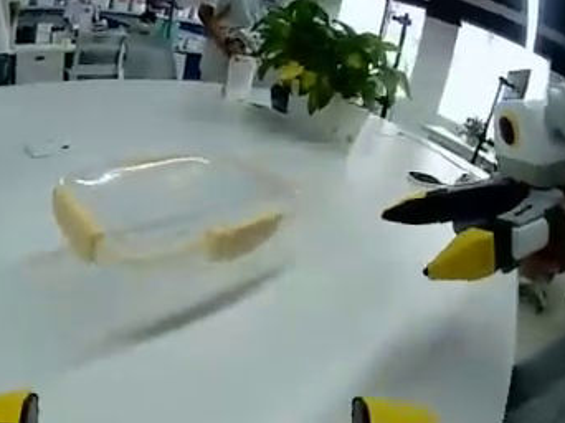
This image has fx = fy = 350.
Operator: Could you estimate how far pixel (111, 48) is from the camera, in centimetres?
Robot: 258.8 cm.
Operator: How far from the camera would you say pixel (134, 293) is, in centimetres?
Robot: 22.9 cm.
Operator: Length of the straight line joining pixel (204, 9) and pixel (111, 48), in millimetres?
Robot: 1609 mm.
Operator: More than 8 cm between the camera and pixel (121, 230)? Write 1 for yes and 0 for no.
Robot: 1
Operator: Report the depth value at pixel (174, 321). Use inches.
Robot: 8.6 in.
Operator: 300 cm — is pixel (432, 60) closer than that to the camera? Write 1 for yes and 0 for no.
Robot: 0
